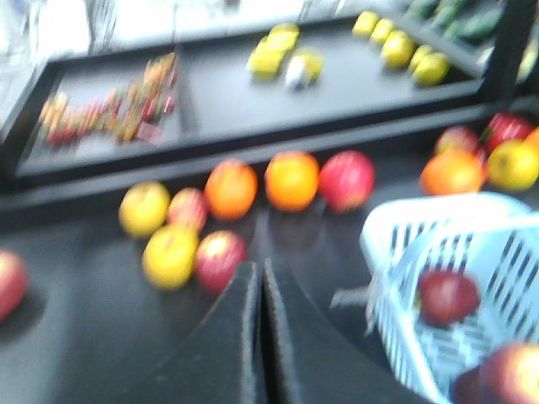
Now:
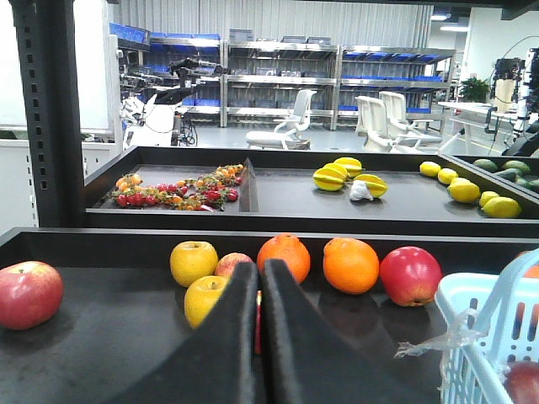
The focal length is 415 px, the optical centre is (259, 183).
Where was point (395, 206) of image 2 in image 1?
[331, 86]
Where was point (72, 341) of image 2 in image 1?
[50, 319]
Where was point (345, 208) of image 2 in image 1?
[283, 100]
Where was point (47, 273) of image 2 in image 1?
[4, 268]
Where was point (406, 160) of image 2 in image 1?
[340, 18]
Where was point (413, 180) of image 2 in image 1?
[347, 43]
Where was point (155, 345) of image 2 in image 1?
[128, 306]
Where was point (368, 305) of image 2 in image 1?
[310, 216]
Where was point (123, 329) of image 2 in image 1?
[95, 295]
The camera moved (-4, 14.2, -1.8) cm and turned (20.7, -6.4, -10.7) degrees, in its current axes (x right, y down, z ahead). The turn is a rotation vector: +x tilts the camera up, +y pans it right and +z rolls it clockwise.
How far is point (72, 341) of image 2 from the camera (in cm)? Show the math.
Same point in image 1: (50, 319)
Lens distortion: small
With the camera's turn undone = (50, 319) rotated by (-20.7, 6.4, 10.7) degrees = (34, 454)
Disparity in y = 454 - 341 = 113 px
Pixels from centre = 454 - 183 = 271 px
Depth = (focal length * move down - pixels from centre * move ahead) / disparity = (415 * 14.2 - 271 * (-1.8)) / 113 = (5893 - (-487.8)) / 113 = 6380.8 / 113 = 56.5 cm
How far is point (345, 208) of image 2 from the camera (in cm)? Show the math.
Same point in image 1: (283, 100)
Lens distortion: small
With the camera's turn undone = (283, 100) rotated by (-20.7, 6.4, 10.7) degrees = (331, 261)
Disparity in y = 261 - 208 = 53 px
Pixels from centre = 261 - 183 = 78 px
Depth = (focal length * move down - pixels from centre * move ahead) / disparity = (415 * 14.2 - 78 * (-1.8)) / 53 = (5893 - (-140.4)) / 53 = 6033.4 / 53 = 113.8 cm
